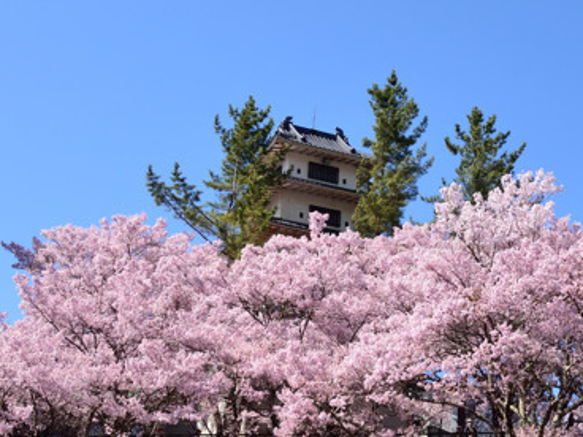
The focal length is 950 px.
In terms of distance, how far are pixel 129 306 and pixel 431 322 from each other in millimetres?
7052

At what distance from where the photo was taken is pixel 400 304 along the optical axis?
2167 centimetres

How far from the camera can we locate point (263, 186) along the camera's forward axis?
43798mm

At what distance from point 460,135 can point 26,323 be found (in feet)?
85.2

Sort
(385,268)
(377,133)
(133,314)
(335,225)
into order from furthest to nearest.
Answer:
1. (335,225)
2. (377,133)
3. (385,268)
4. (133,314)

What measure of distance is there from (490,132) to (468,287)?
83.7 ft

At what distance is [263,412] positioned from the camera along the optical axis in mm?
27009

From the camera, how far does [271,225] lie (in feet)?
175

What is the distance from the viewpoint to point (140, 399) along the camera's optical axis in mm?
20475

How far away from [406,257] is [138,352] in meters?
6.20

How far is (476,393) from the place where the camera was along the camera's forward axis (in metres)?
19.4

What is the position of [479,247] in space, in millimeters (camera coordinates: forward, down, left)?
(19552, 622, -3907)

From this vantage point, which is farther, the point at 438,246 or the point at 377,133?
the point at 377,133

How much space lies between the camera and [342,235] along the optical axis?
3171 centimetres

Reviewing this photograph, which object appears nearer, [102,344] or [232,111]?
[102,344]

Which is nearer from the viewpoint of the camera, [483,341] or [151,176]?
[483,341]

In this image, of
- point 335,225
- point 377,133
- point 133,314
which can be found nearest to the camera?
point 133,314

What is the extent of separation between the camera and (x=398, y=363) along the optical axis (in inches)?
730

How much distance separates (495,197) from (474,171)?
2274cm

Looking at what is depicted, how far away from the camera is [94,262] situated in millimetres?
30845

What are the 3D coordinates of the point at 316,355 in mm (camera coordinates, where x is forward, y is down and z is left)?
(22210, 3056, -644)

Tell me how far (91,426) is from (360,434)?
5.63m

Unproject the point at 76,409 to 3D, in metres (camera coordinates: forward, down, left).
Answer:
(20.21, 3.66, 4.07)
